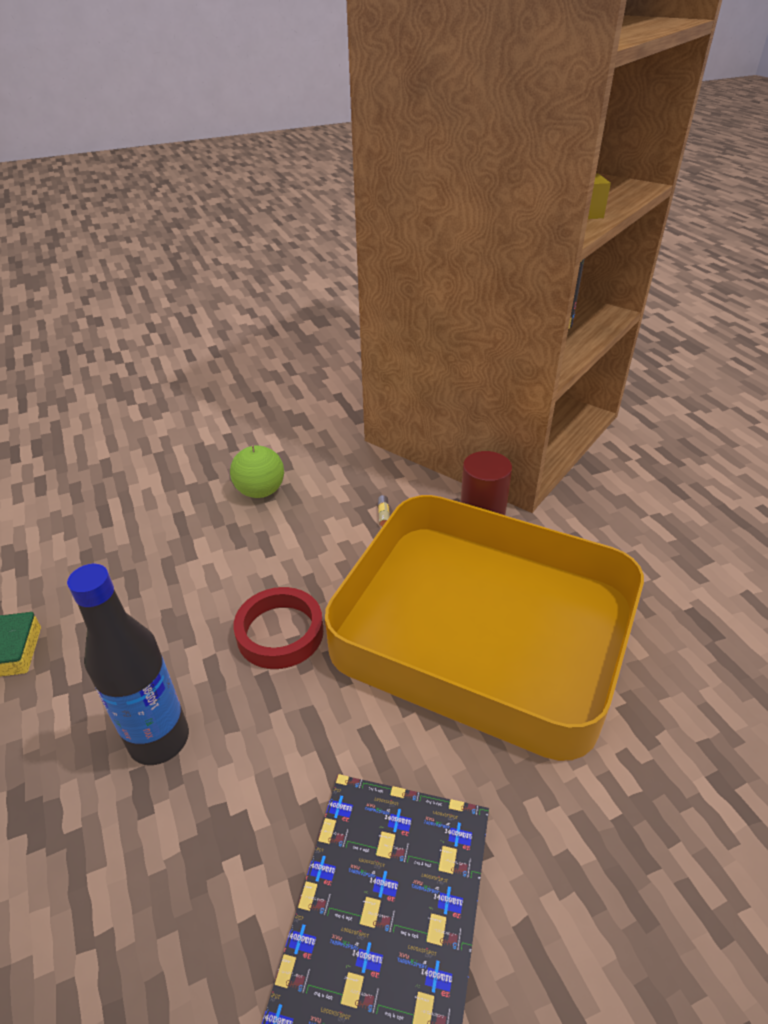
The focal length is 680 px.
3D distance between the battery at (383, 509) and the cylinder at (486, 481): 15.1 cm.
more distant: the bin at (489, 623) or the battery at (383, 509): The battery.
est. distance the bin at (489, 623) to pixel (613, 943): 32.5 cm.
